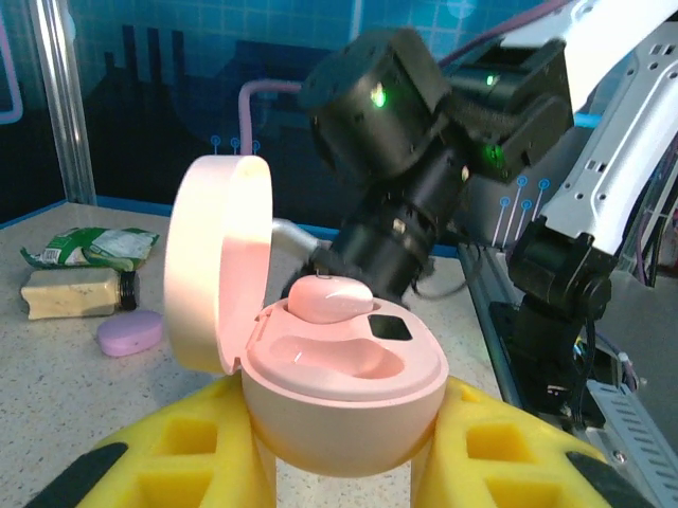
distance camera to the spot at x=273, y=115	0.706 metres
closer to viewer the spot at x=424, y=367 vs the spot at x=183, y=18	The spot at x=424, y=367
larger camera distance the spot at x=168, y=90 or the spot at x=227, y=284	The spot at x=168, y=90
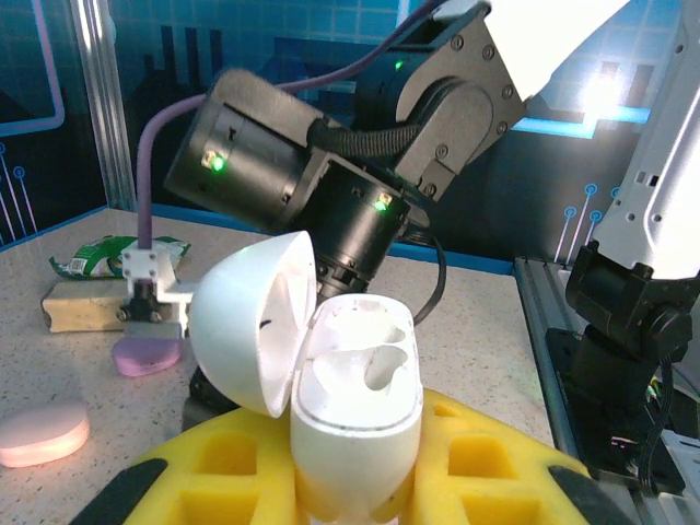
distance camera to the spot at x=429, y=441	0.067 metres
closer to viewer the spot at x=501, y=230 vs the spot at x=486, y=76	The spot at x=486, y=76
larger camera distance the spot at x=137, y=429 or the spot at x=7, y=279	The spot at x=7, y=279
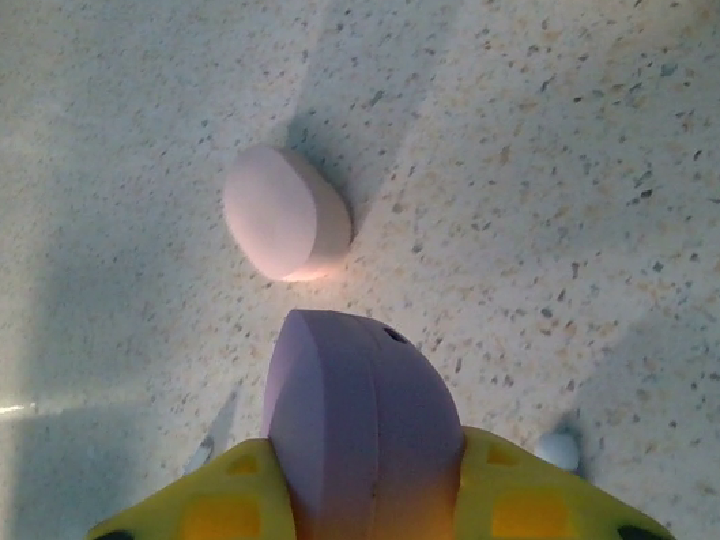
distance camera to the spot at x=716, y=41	0.136 metres
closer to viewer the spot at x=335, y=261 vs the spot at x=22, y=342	The spot at x=335, y=261
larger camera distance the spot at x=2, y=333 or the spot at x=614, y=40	The spot at x=2, y=333
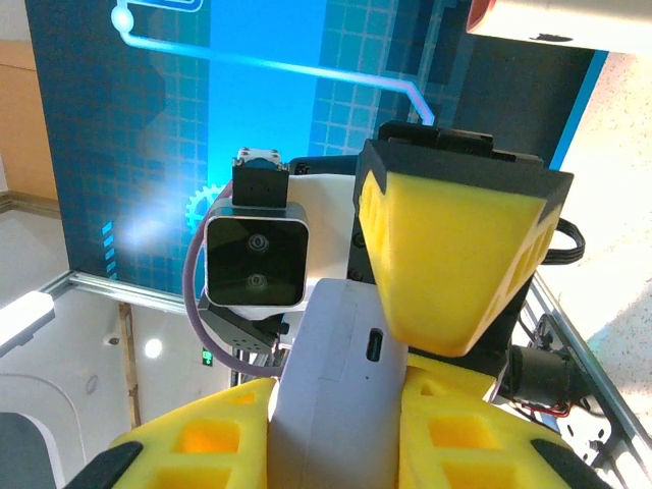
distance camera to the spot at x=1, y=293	2.134 metres
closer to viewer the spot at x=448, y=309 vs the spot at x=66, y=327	The spot at x=448, y=309
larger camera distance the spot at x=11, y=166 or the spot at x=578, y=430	The spot at x=11, y=166
